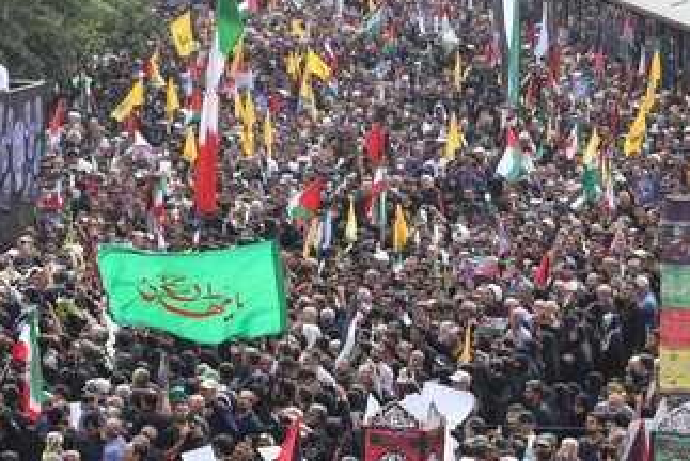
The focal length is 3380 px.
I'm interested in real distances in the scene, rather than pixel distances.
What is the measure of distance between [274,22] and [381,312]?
31445mm

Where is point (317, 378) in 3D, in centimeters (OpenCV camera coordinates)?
(-17, 92, 2102)

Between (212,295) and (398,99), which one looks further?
(398,99)

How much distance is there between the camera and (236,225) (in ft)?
102

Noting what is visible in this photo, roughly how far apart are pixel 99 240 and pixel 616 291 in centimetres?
612

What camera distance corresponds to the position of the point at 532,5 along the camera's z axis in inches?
2625

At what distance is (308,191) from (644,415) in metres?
9.94

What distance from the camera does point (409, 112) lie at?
41.2m

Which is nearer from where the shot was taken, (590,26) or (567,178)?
(567,178)

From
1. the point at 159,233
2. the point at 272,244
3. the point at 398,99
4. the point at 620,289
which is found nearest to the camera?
the point at 272,244

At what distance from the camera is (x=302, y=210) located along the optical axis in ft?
100

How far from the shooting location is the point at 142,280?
22103mm

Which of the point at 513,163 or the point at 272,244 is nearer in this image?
the point at 272,244

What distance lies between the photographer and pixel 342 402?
2089 cm

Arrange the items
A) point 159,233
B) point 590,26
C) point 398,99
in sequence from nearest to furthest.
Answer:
point 159,233 < point 398,99 < point 590,26

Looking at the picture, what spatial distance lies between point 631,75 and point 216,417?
1334 inches

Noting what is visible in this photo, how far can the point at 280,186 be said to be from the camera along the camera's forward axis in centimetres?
3315

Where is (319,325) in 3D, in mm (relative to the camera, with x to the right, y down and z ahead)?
(-184, 682, 24297)

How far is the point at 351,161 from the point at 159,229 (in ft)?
17.1

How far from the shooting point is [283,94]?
44941 mm

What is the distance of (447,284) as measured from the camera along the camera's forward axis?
28554 millimetres

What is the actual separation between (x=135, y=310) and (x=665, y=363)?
375cm

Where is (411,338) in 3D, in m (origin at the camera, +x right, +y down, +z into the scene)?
(0.46, 0.75, 23.71)
